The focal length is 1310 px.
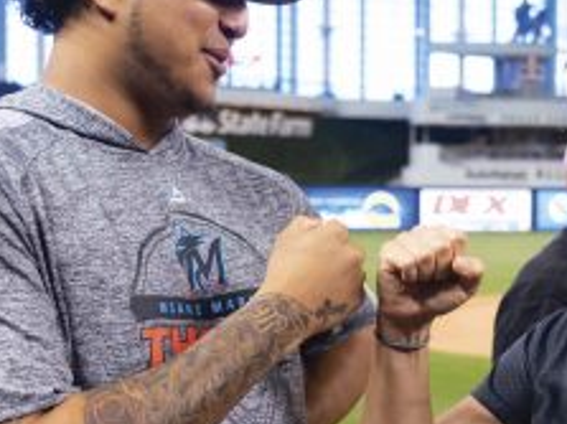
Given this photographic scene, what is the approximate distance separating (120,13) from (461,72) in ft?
244

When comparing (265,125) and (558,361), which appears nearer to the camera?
(558,361)

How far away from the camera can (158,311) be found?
2.34 meters

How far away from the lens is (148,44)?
2.53 metres

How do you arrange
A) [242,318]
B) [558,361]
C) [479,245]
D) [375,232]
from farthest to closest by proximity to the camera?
1. [375,232]
2. [479,245]
3. [558,361]
4. [242,318]

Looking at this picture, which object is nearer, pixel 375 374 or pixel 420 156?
pixel 375 374

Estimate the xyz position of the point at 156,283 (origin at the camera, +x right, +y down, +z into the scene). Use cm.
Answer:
(-22, 13, 235)

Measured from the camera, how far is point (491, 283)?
94.9ft

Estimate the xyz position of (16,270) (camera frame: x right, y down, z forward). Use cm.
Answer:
(-43, 10, 219)

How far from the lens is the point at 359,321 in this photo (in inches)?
111

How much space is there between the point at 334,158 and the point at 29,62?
17.5 meters

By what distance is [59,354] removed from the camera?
7.13ft

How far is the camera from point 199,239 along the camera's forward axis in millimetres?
2447

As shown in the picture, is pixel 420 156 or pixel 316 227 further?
pixel 420 156

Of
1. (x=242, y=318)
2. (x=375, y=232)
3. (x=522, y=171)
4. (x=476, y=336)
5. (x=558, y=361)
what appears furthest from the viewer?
(x=522, y=171)

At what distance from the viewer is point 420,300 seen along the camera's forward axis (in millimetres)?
2564

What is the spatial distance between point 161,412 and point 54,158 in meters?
0.56

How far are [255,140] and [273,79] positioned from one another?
7.55 m

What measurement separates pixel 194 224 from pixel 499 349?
2329 millimetres

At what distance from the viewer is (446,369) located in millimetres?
15209

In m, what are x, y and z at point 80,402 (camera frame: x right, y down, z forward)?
(-0.32, 0.30, 2.08)

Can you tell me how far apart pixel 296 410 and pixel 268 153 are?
70.0 m

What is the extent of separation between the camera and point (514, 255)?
39254 millimetres
